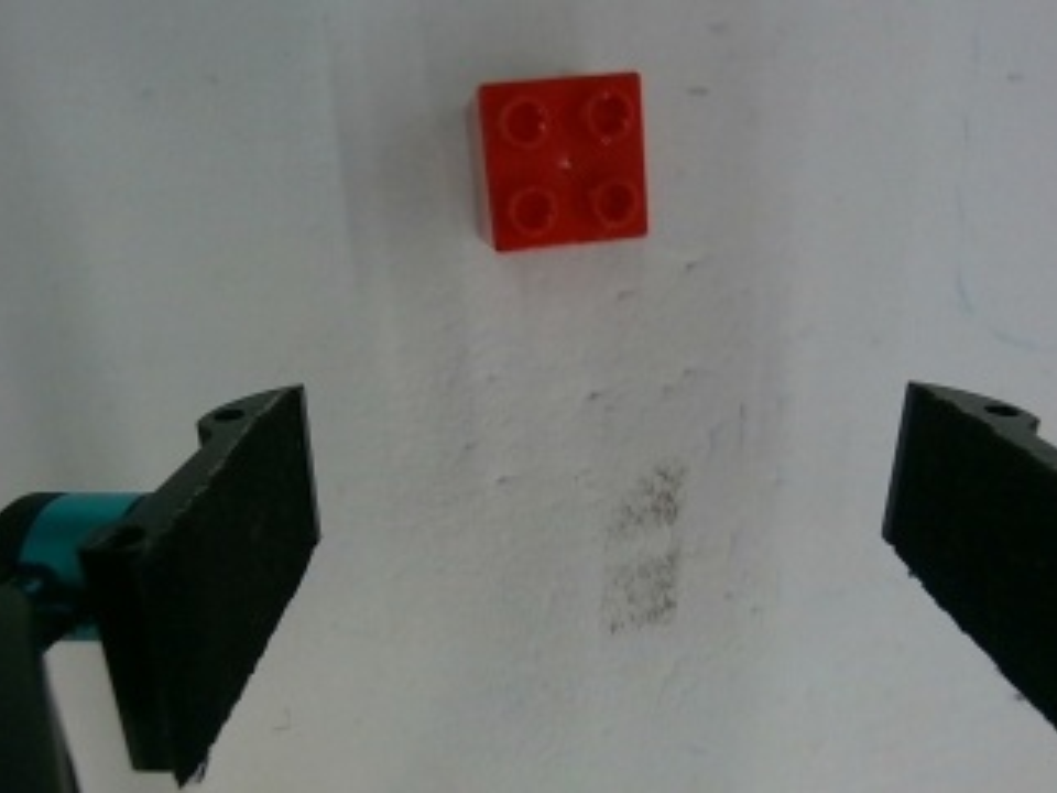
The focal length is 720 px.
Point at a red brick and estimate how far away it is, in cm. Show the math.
Location: (563, 160)
Edges: (557, 77), (571, 241)
Span in the image = sqrt((571 - 557)**2 + (241 - 77)**2) = 165 px
Real span ~ 3.0 cm
Distance = focal length * real span / span in the image = 720 * 3.0 / 165 = 13.1 cm
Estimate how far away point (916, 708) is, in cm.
24.6
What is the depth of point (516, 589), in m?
0.209
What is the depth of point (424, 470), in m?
0.194
